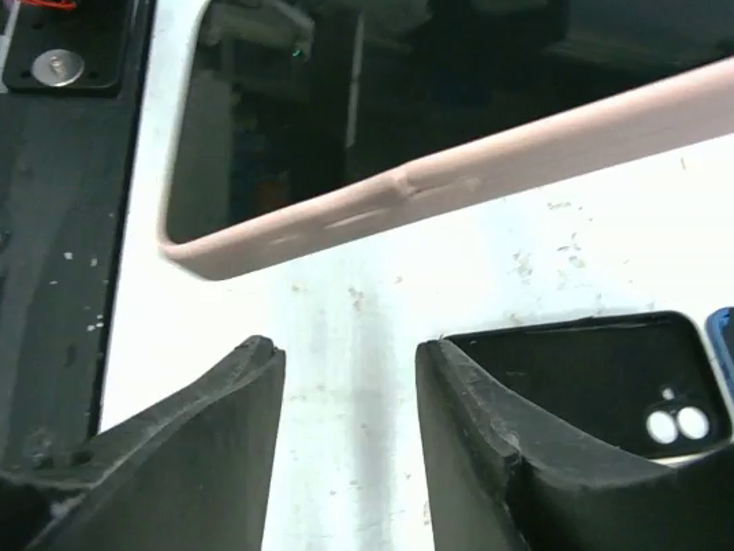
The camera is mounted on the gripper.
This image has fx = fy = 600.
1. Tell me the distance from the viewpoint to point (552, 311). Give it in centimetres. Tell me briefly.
I'd say 33.3 cm.
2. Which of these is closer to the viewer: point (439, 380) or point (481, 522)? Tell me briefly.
Point (481, 522), by the look of it.
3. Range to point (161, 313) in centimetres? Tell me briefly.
The depth is 31.2 cm.
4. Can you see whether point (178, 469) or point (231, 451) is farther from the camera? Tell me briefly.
Point (231, 451), I'd say.
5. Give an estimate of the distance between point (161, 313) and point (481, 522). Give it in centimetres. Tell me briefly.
Around 26.6 cm, point to point.
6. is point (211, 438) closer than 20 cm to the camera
Yes.
